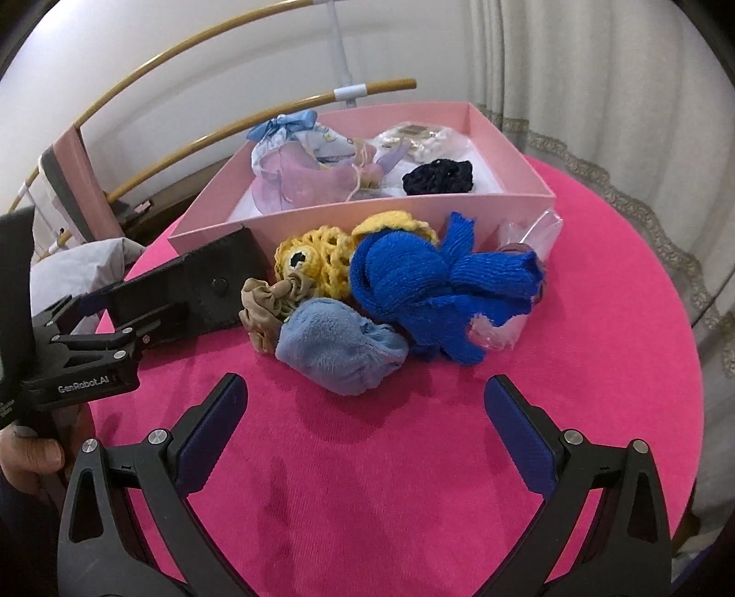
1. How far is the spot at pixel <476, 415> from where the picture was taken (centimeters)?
I'd estimate 12.3 centimeters.
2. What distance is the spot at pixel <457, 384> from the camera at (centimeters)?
Roughly 13.5 centimeters from the viewpoint.
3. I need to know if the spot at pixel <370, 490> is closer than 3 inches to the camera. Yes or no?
No.
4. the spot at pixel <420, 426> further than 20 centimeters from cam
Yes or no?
No.
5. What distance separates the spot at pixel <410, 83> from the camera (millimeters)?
Close to 947 millimeters.
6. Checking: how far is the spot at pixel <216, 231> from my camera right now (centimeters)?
The depth is 18.1 centimeters.
